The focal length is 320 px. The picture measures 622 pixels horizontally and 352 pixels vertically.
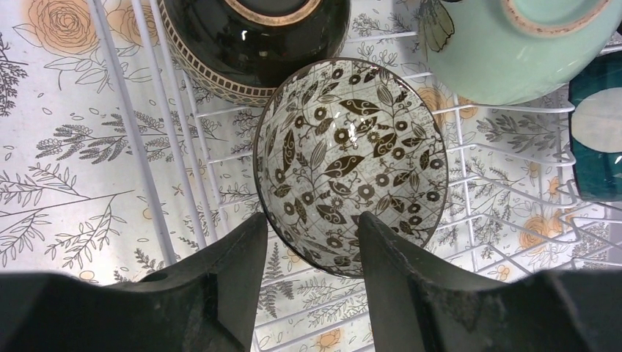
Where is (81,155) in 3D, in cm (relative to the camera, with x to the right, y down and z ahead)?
(-14.7, -1.6, 19.9)

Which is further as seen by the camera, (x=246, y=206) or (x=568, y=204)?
(x=568, y=204)

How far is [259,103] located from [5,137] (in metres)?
0.152

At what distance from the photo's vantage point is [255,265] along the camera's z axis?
0.388 ft

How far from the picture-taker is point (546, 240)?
327mm

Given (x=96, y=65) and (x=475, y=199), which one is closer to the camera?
(x=96, y=65)

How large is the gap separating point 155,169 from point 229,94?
8.0 centimetres

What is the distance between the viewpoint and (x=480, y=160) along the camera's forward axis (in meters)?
0.292

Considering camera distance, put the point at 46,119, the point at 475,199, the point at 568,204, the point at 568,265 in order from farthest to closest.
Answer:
the point at 568,265 → the point at 568,204 → the point at 475,199 → the point at 46,119

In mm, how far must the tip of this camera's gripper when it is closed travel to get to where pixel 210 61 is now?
93

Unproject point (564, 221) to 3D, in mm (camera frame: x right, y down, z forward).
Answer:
(265, 44, 332)

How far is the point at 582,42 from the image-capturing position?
17.6 centimetres

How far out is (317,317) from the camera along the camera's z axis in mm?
260

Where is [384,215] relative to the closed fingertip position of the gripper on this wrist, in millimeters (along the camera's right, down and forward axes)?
(44, 3, 43)

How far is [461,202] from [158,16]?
27.3 centimetres

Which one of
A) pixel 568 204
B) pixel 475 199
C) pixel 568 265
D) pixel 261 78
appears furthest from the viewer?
pixel 568 265

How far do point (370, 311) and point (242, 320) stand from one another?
0.156ft

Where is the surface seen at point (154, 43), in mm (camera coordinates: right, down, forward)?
(-104, -89, 205)

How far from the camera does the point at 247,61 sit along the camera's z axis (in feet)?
0.510

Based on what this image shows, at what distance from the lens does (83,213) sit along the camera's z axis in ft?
0.666

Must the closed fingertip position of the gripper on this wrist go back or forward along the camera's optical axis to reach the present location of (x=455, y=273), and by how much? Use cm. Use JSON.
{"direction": "back", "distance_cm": 7.4}

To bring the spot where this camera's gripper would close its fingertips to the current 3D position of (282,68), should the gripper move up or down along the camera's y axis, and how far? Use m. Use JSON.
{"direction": "up", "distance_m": 0.075}

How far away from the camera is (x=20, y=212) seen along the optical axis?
0.193m

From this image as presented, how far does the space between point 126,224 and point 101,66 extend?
10.2cm

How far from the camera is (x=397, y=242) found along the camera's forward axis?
10.2 cm

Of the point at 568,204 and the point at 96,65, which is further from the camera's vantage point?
the point at 568,204

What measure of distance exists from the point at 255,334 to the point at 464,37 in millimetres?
253
